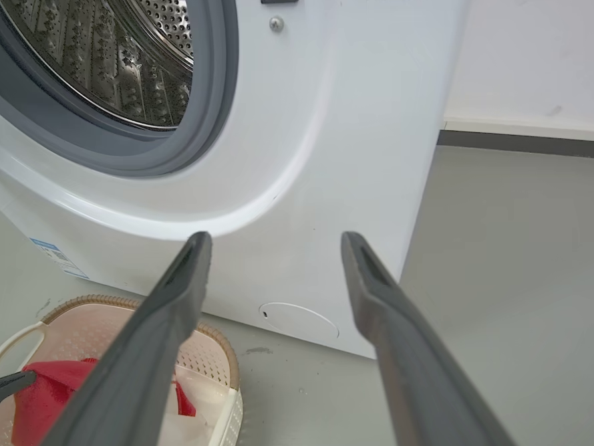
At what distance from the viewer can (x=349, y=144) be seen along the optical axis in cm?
22.8

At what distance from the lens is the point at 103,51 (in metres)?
0.55

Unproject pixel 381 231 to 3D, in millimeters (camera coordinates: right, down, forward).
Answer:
(70, 6, 283)

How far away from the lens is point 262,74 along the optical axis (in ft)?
0.76

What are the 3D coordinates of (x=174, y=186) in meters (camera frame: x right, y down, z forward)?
(-0.134, -0.040, 0.350)

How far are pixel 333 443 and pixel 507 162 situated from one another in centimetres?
71.3

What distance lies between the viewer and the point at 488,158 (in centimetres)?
80.9

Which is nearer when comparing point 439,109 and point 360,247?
point 360,247

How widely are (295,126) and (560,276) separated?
583 millimetres

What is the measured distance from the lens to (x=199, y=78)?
23.9 cm

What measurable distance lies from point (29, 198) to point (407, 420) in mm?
545

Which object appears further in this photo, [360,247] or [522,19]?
[522,19]

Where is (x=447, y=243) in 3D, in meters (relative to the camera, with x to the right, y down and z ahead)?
(0.289, 0.038, 0.656)

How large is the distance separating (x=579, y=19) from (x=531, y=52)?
3.37 inches

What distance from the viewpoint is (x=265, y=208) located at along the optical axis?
301 millimetres

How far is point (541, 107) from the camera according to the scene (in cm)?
73.3

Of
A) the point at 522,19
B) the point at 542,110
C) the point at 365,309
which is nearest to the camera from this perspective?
the point at 365,309

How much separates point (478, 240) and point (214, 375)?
535 mm

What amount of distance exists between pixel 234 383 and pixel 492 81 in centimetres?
78.1

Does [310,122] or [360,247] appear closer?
[360,247]

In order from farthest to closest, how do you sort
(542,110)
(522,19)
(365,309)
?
(542,110) → (522,19) → (365,309)

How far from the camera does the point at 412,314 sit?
0.263 feet

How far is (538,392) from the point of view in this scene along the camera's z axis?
1.525 feet
